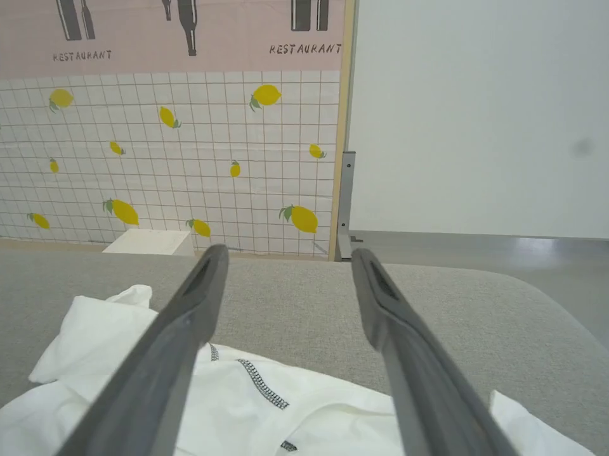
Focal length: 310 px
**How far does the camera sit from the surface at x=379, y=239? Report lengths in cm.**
119.4 centimetres

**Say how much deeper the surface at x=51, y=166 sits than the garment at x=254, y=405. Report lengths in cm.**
68.3 centimetres

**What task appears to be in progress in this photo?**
The gripper appears to be positioned to handle a crumpled white cloth item on a grey surface.

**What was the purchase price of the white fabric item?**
The photo cannot show its price.

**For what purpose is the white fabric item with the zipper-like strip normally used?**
Most likely for wearing as clothing.

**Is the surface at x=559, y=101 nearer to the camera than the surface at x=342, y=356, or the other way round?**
the surface at x=342, y=356

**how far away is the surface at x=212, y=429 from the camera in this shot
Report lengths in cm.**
22.7 centimetres

